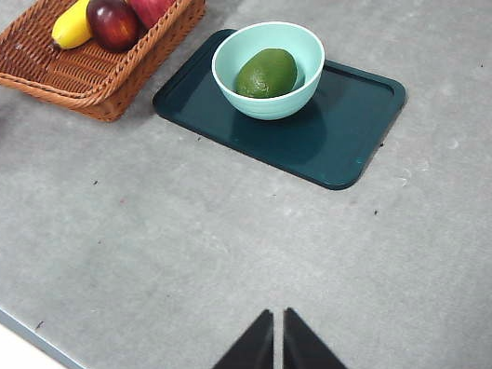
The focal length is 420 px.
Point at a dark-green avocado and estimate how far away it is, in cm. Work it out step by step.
Position in the image: (267, 74)
Endpoints: (239, 73), (297, 73)
Size in pixels = 297 − 239 = 58 px
Physical size ≈ 6.3 cm
Distance from the camera = focal length × physical size ÷ size in pixels = 420 × 6.3 ÷ 58 = 45.6 cm
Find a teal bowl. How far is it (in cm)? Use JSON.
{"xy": [292, 102], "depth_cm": 42.7}
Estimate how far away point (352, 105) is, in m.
0.48
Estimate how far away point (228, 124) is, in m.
0.48
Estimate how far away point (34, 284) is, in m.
0.40
